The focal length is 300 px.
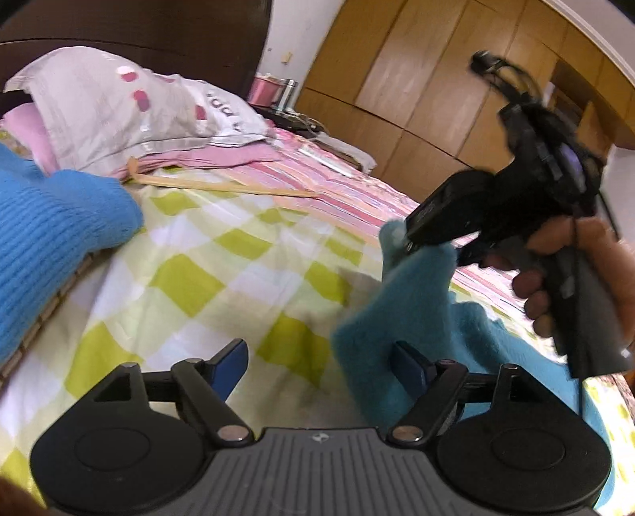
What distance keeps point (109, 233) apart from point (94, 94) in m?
0.253

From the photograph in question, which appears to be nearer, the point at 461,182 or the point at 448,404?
the point at 448,404

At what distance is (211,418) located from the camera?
0.204 ft

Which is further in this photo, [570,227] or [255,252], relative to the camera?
[255,252]

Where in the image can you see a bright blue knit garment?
(50, 238)

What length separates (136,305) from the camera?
0.185 m

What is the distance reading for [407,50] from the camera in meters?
1.684

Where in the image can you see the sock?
(397,318)

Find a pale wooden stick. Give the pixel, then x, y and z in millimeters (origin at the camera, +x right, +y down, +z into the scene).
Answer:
(222, 186), at (-154, -116, 456)

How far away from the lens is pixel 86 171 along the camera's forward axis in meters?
0.259

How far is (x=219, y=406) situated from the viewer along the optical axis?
6.8 centimetres

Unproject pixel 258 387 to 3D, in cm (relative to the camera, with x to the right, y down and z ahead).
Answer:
(-3.8, 8.1, 17.4)

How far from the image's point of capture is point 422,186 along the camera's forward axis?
6.721ft

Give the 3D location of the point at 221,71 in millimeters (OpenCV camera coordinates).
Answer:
(-361, -714, 930)

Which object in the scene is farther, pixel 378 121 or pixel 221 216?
pixel 378 121

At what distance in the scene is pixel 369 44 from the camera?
173.7cm

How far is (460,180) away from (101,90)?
1.424ft

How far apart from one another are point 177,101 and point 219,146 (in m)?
0.167

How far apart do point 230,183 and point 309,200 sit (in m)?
0.183

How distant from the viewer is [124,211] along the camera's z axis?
0.204 metres
